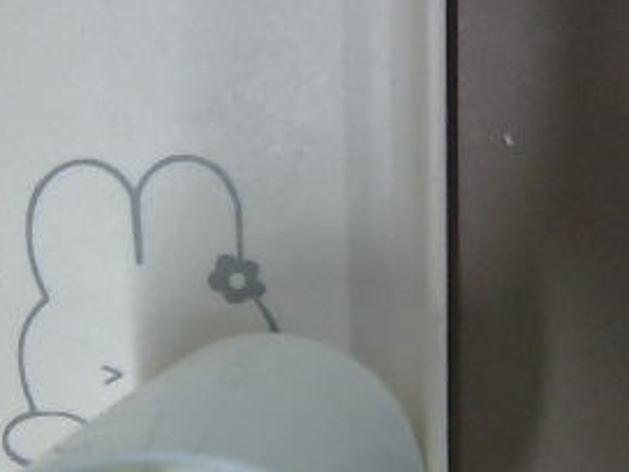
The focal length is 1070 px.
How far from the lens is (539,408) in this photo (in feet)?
0.684

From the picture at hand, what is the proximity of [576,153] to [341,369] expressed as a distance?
2.33 inches

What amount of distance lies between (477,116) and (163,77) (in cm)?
5.9

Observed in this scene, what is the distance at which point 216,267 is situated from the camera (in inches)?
8.18

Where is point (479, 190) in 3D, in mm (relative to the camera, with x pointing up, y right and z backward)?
(9, 31, -201)

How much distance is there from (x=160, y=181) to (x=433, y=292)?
0.056 meters

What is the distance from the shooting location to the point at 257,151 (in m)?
0.202

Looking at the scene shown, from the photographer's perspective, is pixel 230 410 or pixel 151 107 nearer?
pixel 230 410

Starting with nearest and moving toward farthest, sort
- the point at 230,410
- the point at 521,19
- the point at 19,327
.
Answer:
the point at 230,410 → the point at 521,19 → the point at 19,327

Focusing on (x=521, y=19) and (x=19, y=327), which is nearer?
(x=521, y=19)

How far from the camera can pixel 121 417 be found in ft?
0.509

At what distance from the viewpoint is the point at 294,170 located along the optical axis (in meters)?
0.202

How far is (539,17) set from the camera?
0.192 m

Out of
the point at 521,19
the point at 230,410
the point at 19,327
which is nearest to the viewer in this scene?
the point at 230,410

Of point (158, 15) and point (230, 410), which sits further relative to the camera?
point (158, 15)

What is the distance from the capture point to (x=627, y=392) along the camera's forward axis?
0.674 ft

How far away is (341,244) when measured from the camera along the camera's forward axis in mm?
204

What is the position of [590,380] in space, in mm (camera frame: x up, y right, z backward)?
(-28, 54, -206)

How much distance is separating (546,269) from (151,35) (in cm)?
8.6

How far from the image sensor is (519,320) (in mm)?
205

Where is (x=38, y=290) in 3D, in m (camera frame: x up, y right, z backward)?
(-0.011, -0.054, -0.213)

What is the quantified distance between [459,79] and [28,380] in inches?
4.08
